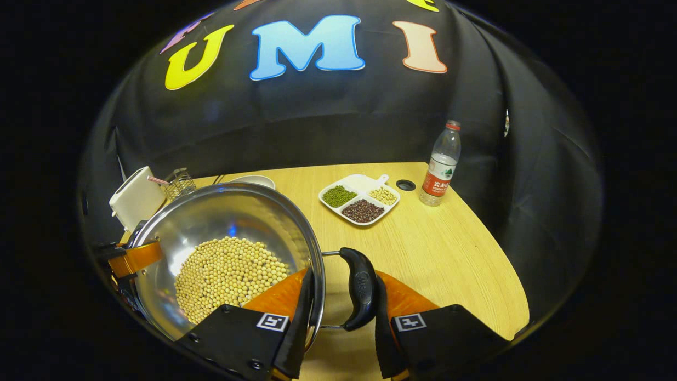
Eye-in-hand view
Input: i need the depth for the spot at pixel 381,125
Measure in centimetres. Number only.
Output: 52.2
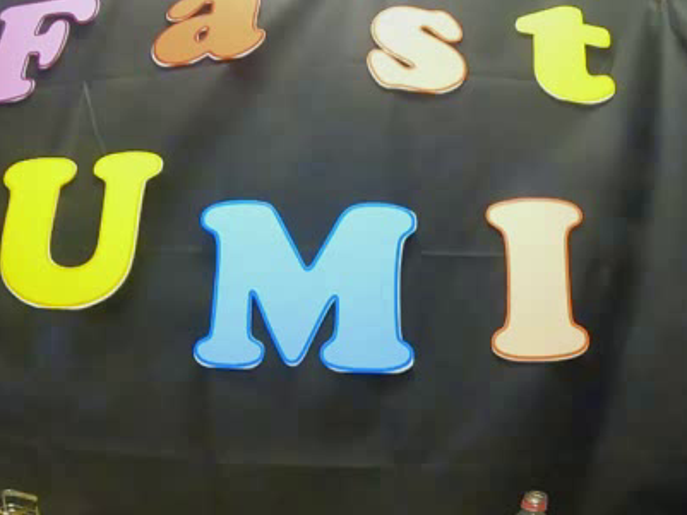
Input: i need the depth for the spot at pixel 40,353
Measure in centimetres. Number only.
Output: 86.6
